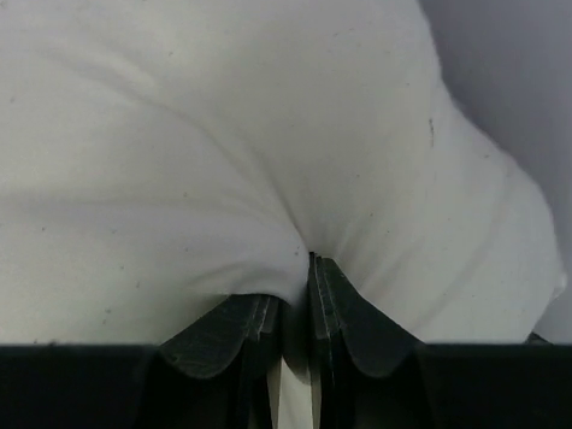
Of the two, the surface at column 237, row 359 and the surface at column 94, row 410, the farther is the surface at column 237, row 359.
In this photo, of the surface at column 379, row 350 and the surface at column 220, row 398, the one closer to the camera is the surface at column 220, row 398.
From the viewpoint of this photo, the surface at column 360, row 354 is 7cm away.
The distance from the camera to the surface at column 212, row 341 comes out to 8cm.
